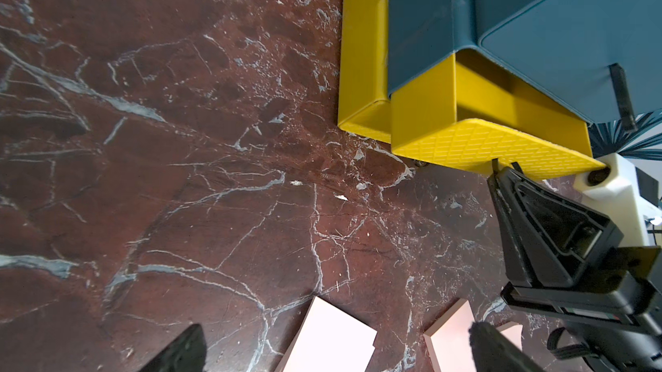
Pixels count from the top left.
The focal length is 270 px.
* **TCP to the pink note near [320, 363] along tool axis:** 7.8 centimetres.
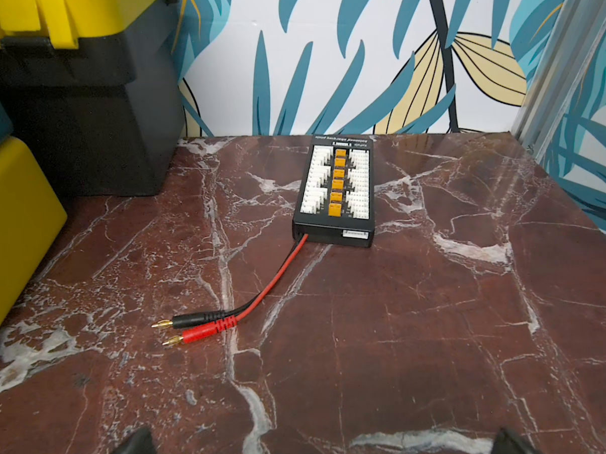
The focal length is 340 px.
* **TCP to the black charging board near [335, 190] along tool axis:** 23.3 centimetres.
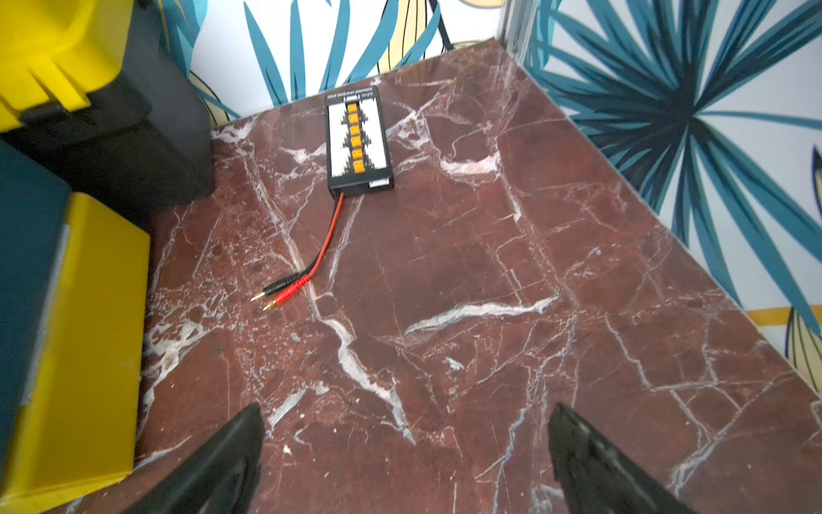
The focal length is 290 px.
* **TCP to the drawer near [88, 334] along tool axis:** 9.6 centimetres.
